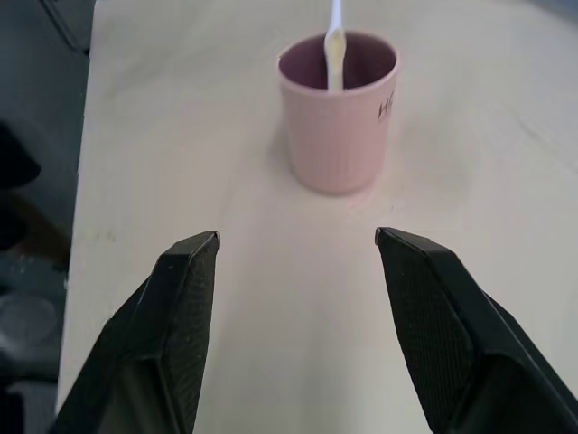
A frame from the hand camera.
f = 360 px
### Which is at a greater distance from the camera, pixel 221,206 or pixel 195,400?
pixel 221,206

### Pixel 188,304 is how far from pixel 100,99?
approx. 41.4 cm

### Guess how far pixel 100,99 is from the lens.
approx. 40.4 cm

### please estimate depth for pixel 309,417
approx. 18.9 cm

